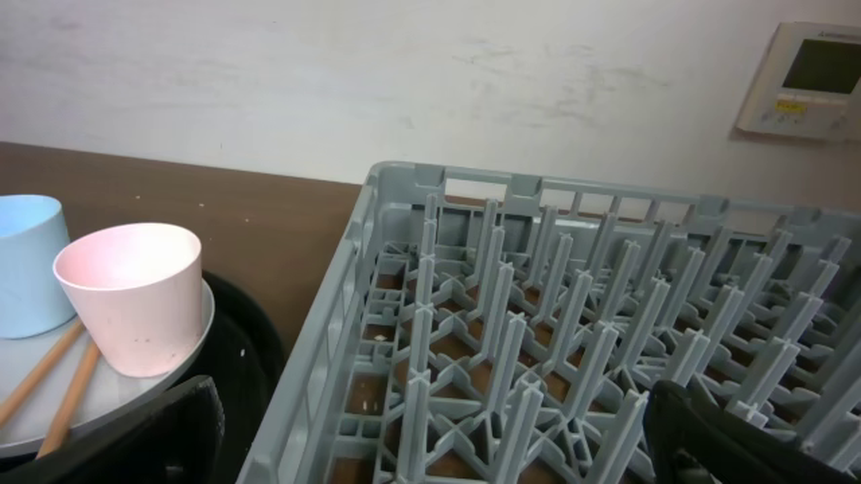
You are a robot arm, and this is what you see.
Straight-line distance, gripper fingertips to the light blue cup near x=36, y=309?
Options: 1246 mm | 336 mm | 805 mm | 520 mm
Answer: 336 mm
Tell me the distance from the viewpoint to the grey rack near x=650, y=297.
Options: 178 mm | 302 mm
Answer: 302 mm
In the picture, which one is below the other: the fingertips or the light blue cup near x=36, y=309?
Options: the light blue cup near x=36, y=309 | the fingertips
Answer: the fingertips
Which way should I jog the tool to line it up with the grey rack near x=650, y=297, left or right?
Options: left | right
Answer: right
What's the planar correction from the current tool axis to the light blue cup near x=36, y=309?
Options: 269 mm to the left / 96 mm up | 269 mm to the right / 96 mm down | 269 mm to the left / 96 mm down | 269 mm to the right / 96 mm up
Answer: 269 mm to the left / 96 mm down
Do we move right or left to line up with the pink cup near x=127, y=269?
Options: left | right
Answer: left
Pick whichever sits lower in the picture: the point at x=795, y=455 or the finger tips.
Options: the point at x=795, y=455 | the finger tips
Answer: the point at x=795, y=455
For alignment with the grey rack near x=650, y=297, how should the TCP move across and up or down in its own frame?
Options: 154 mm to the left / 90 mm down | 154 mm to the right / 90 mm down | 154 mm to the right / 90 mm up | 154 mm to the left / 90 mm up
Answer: 154 mm to the right / 90 mm down
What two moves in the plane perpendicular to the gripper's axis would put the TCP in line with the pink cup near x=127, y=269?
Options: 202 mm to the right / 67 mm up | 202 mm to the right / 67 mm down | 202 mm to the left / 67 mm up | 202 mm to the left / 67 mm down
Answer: 202 mm to the left / 67 mm down
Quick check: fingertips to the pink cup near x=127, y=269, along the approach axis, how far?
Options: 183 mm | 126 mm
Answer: 183 mm
